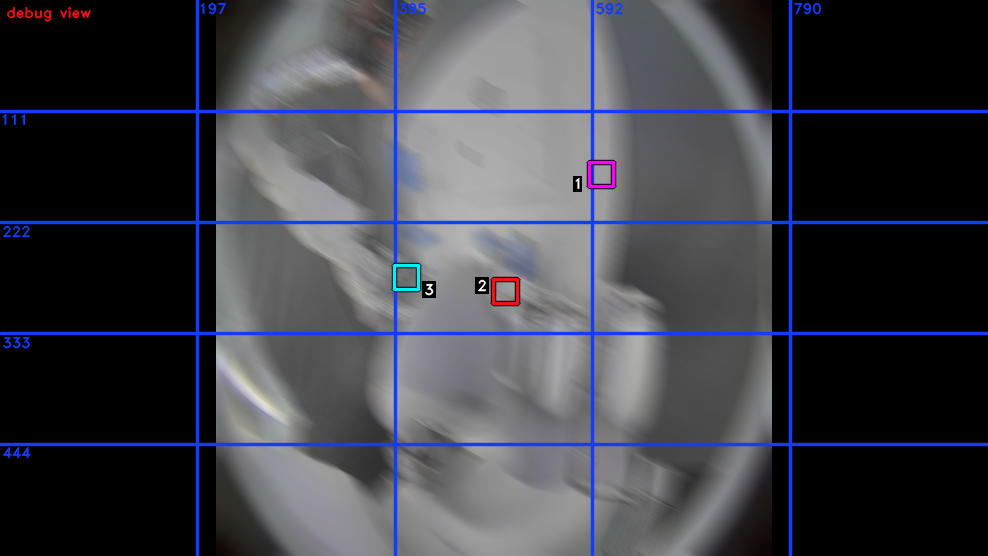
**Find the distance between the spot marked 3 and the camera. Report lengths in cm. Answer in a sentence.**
The distance from the camera to the spot marked 3 is 51.8 centimetres.

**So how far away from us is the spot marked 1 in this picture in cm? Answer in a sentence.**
The distance between the lens and the spot marked 1 is 9.0 centimetres.

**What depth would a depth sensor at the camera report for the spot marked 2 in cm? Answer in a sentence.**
In camera coordinates, the spot marked 2 has a depth of 18.3 centimetres.

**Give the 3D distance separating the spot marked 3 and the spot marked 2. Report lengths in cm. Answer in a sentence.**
The direct distance between the spot marked 3 and the spot marked 2 works out to 47.6 centimetres.

